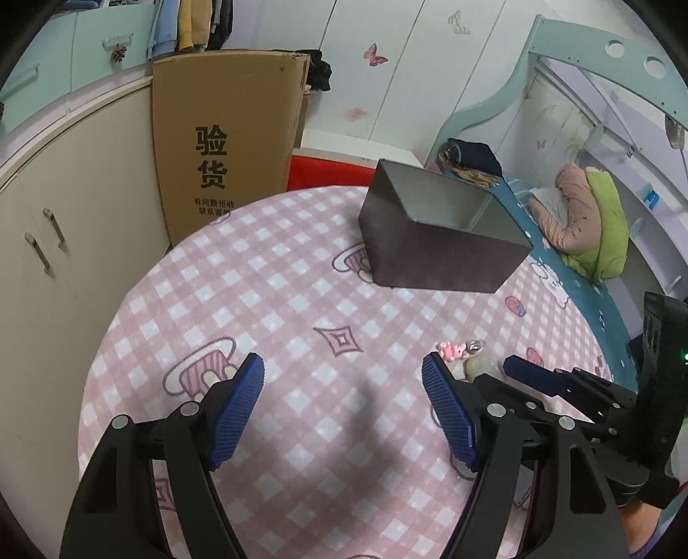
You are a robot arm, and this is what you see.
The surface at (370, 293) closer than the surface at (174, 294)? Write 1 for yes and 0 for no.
0

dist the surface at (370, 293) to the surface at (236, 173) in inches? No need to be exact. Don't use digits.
twenty-nine inches

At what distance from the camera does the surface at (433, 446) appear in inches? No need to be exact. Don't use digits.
six inches

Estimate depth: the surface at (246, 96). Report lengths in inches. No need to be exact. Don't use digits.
twenty-one inches

